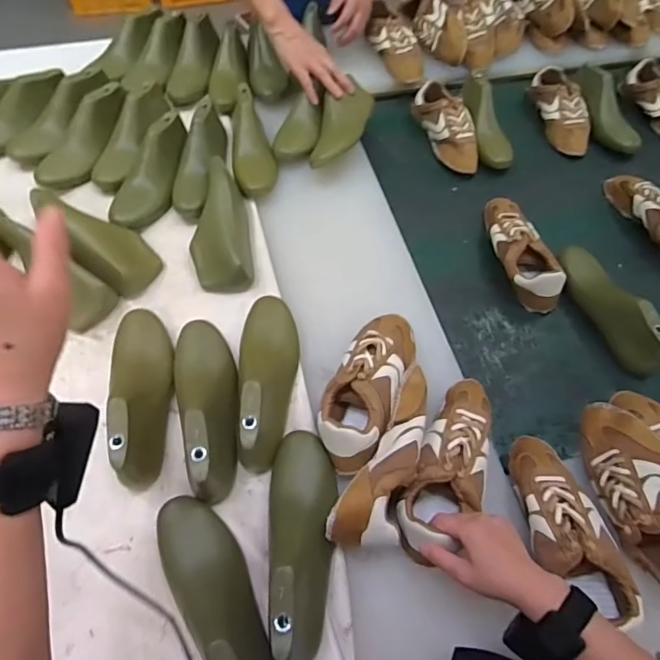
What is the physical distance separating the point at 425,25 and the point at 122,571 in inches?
46.48

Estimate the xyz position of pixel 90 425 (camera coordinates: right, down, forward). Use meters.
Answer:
(-0.173, 0.069, 0.346)

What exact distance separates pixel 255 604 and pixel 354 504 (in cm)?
16.0

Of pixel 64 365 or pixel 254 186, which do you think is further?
pixel 254 186

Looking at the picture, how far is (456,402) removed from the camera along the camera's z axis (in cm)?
61.0

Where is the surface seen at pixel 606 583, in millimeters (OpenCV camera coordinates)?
(317, 291, 549)

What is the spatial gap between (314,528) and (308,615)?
8.3 cm

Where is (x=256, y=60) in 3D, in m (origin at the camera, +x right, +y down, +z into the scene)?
(-0.154, -0.567, 1.006)

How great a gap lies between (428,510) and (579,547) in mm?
163

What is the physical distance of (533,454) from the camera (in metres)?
0.60

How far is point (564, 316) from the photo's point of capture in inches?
31.11

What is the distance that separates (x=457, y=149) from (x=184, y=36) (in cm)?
61.0

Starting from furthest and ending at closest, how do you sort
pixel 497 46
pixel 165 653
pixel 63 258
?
pixel 497 46 → pixel 165 653 → pixel 63 258

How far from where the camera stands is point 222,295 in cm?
73.9

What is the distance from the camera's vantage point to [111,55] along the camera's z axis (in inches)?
38.95

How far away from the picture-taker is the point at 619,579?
0.51m

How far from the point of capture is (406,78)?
1.07m

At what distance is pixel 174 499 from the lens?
559mm

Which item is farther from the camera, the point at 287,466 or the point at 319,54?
the point at 319,54

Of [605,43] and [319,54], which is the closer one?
[319,54]

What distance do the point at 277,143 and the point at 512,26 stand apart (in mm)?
650

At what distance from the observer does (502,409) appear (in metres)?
0.70

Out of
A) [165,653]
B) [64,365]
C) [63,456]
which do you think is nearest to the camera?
[63,456]
